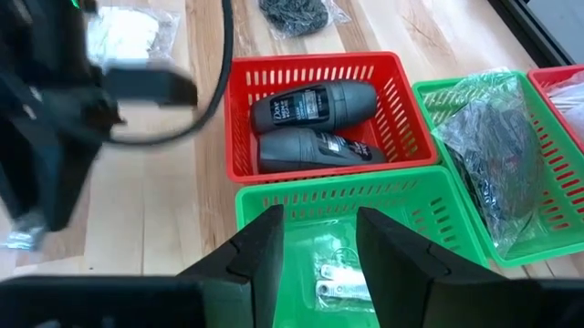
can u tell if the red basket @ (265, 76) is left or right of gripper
left
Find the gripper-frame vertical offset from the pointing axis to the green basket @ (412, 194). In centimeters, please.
4.8 cm down
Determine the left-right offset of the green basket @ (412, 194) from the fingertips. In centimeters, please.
8.4 cm to the right
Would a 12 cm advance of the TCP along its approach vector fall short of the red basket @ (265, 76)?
yes
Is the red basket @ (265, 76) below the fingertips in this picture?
no
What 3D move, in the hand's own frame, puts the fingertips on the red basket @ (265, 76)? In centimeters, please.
3.6 cm to the left, 3.8 cm up, 17.8 cm forward
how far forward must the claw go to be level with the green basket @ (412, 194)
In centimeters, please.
approximately 11.6 cm
